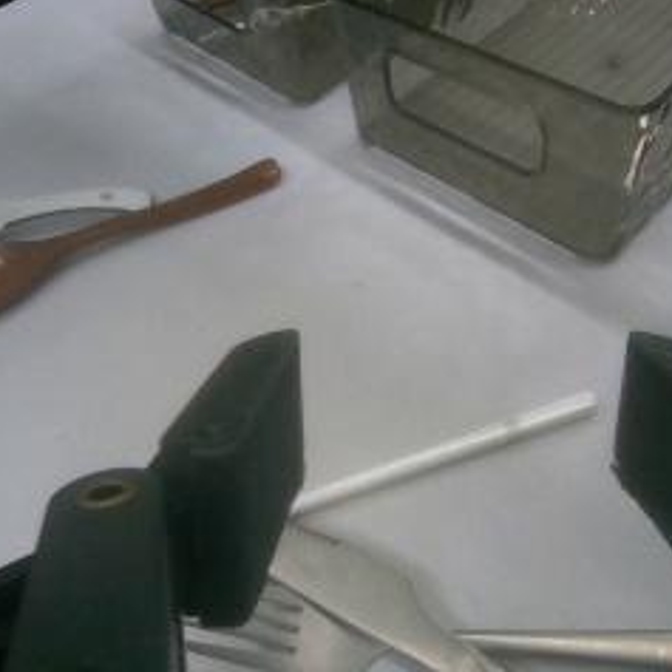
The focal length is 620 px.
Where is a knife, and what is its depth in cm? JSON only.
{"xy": [344, 579], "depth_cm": 18.6}
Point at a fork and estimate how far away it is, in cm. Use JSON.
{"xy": [293, 639], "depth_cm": 18.2}
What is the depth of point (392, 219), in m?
0.28
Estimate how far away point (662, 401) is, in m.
0.09
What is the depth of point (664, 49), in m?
0.34
